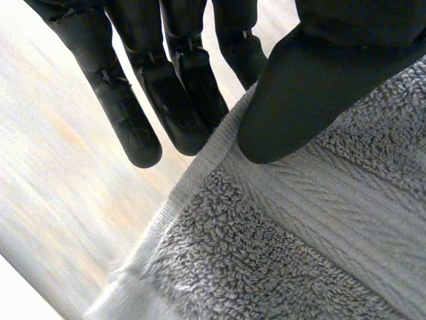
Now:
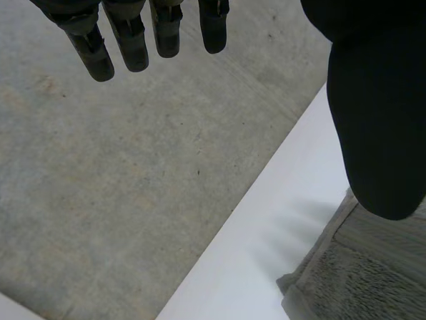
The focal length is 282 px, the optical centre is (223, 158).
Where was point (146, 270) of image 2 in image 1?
out of view
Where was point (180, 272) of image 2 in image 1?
out of view
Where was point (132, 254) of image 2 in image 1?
out of view
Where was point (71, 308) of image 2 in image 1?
out of view
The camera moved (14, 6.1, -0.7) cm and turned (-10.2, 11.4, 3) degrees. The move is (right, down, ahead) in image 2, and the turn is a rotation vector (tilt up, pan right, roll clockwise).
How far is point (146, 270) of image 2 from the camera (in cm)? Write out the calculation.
Match in image 1: out of view, so can't triangulate
Depth by eye ~ 51.6 cm
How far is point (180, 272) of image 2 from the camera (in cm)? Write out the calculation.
Match in image 1: out of view, so can't triangulate
Depth by eye ~ 52.8 cm
